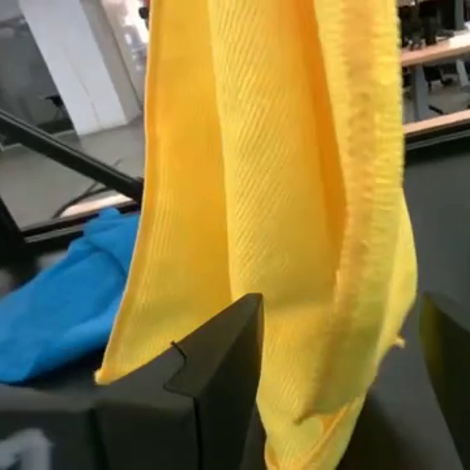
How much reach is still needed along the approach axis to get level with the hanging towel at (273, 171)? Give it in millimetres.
Close to 23mm.
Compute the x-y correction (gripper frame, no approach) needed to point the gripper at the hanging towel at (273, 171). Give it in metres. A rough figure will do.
Move the gripper 0.02m left and 0.03m up.
